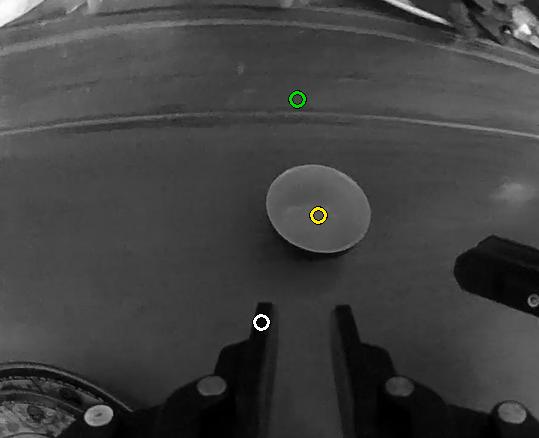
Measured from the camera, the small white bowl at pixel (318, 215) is 0.211 metres away.
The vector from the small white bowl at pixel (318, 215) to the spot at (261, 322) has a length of 0.114 metres.
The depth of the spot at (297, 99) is 0.272 metres.
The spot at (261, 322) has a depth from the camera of 0.106 metres.
